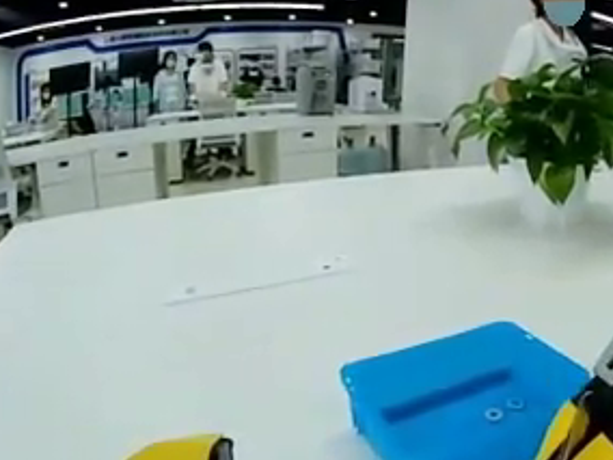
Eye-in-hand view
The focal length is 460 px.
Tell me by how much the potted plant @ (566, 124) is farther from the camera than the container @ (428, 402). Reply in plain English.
by 0.9ft
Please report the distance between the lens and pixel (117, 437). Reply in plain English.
The depth is 1.1ft.
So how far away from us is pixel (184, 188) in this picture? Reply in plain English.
The camera is 14.9ft from pixel (184, 188).
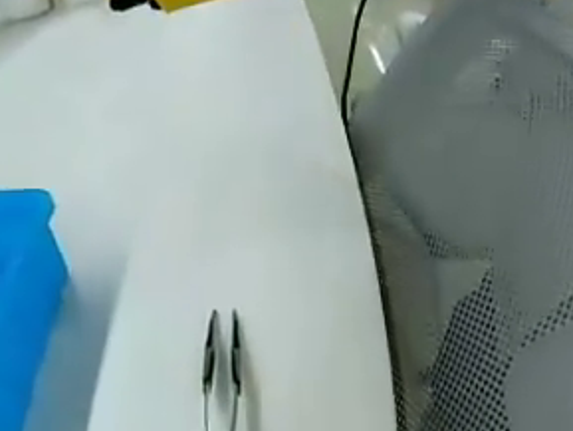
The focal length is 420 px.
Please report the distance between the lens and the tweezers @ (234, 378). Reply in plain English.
The depth is 0.5ft.
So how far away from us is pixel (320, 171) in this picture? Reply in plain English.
The camera is 0.9ft from pixel (320, 171).
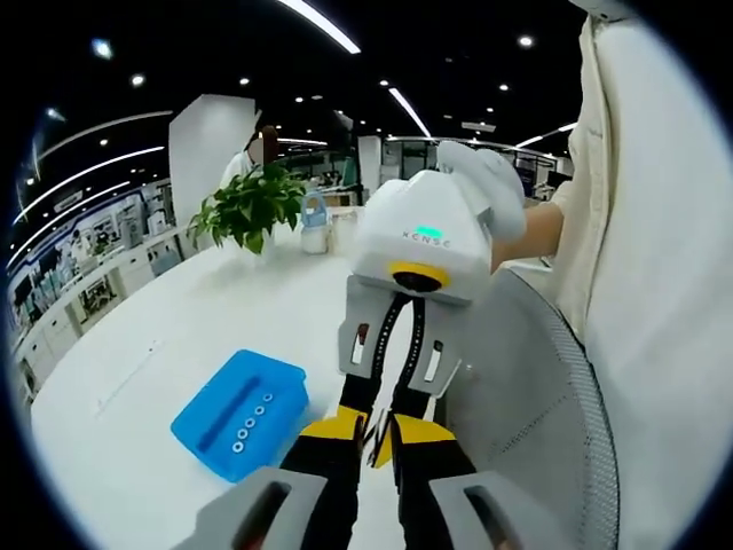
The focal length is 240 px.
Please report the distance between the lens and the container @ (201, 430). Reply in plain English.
The depth is 0.7ft.
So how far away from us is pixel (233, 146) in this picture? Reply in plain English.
The camera is 7.4ft from pixel (233, 146).
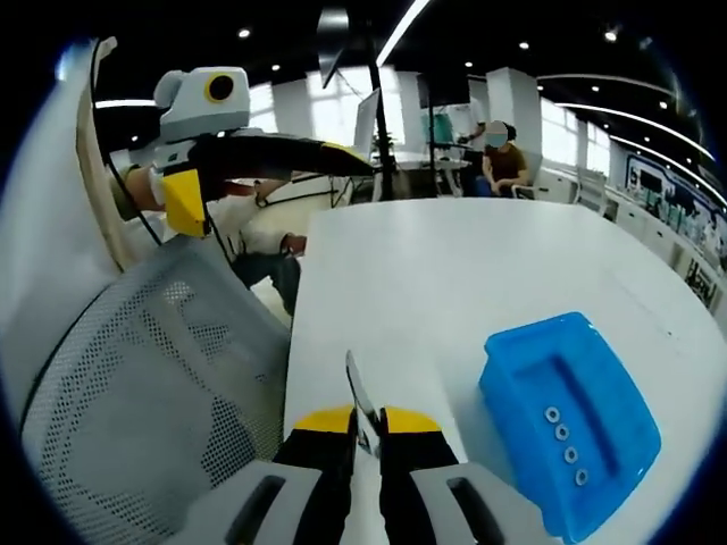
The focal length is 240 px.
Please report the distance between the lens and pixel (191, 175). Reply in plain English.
The depth is 0.3ft.
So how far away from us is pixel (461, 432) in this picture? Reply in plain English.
The camera is 0.5ft from pixel (461, 432).
